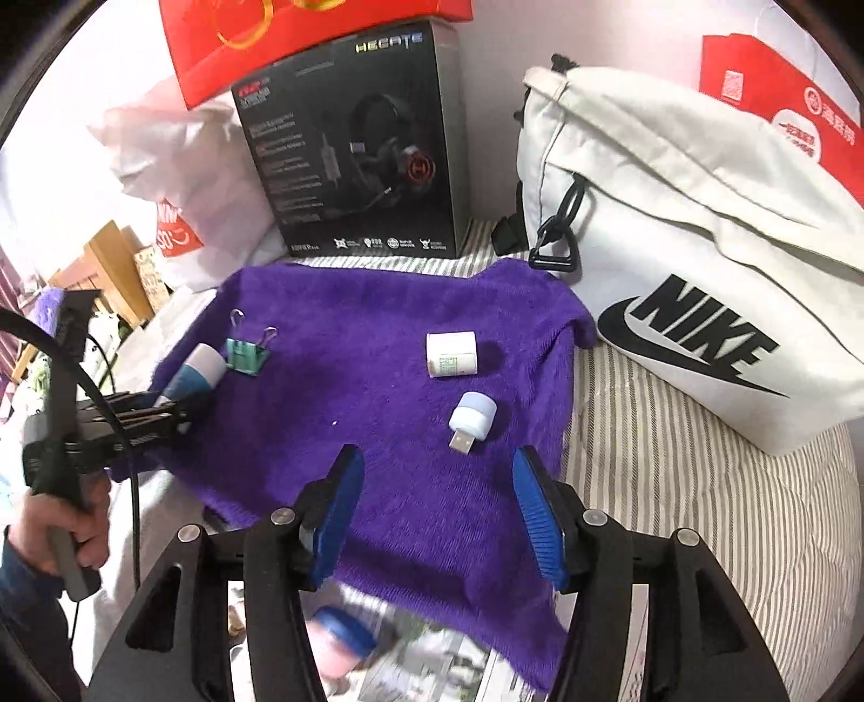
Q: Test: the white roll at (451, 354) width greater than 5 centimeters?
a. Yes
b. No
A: b
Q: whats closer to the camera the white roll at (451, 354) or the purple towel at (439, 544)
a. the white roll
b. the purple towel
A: b
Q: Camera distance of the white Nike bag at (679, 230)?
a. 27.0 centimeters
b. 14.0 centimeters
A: b
